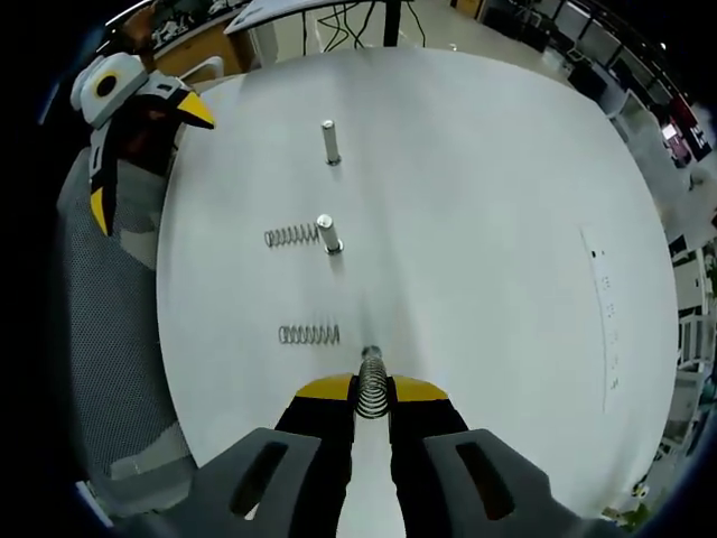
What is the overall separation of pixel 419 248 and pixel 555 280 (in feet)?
0.573

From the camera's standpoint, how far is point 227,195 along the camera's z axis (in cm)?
23.1

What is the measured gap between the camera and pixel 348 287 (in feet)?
0.694

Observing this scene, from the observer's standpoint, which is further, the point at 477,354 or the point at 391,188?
the point at 391,188

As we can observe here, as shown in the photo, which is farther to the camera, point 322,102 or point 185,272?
point 322,102

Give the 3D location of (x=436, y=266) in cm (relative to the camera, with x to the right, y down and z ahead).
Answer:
(6.4, -0.7, 21.7)

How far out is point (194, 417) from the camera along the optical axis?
0.177 metres

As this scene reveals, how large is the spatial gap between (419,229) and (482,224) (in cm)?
7.1

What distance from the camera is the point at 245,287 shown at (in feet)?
0.688

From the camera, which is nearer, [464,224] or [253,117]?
[464,224]

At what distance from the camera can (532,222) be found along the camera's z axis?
23.1cm

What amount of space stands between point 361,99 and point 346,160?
0.123m

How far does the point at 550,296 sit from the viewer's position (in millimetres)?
212

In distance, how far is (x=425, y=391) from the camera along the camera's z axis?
91mm

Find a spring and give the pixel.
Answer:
[372, 388]

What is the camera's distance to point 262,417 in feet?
0.600

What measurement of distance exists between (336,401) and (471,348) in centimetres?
16.3

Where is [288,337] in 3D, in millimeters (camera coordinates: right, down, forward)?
(-72, 58, 201)
